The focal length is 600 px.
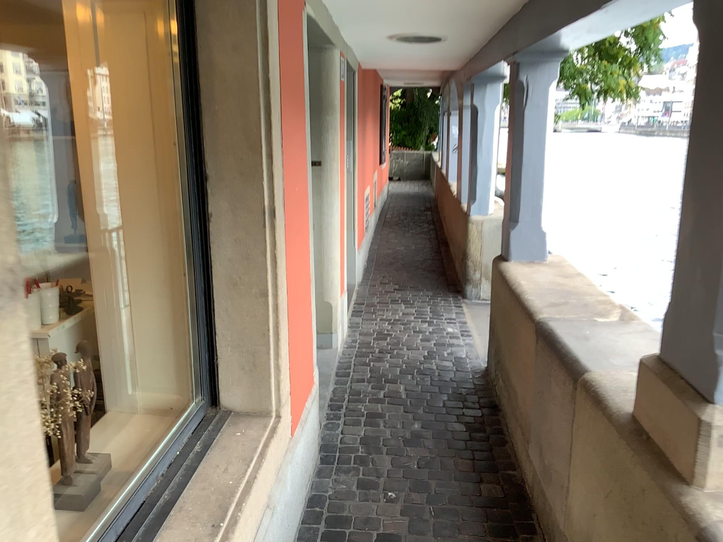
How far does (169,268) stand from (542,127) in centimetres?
221

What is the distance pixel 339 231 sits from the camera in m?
4.18

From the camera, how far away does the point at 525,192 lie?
3.36m

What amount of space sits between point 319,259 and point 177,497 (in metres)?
2.10

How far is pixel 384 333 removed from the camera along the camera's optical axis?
14.9 feet

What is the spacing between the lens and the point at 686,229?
1.38 meters

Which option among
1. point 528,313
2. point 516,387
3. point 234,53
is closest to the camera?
point 234,53

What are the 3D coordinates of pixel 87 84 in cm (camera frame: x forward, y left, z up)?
(193, 86, 60)

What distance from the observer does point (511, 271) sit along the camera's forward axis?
3258mm

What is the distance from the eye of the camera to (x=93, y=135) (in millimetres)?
1953

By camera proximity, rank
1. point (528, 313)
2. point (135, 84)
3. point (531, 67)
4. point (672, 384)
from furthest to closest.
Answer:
point (531, 67), point (528, 313), point (135, 84), point (672, 384)

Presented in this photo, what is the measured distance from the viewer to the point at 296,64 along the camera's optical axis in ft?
7.17

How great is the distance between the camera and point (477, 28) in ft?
11.7

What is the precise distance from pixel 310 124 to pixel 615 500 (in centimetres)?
226

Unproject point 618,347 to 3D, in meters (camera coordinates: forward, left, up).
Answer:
(2.11, -0.93, -0.27)

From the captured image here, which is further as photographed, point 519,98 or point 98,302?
point 519,98

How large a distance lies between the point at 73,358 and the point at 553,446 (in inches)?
63.0

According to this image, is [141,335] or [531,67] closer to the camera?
[141,335]

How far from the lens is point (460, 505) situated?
242cm

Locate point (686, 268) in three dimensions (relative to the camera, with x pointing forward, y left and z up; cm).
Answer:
(137, -76, 1)

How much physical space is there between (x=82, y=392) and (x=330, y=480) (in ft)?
4.16

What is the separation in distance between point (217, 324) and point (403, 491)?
1130 mm

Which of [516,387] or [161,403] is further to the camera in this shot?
[516,387]
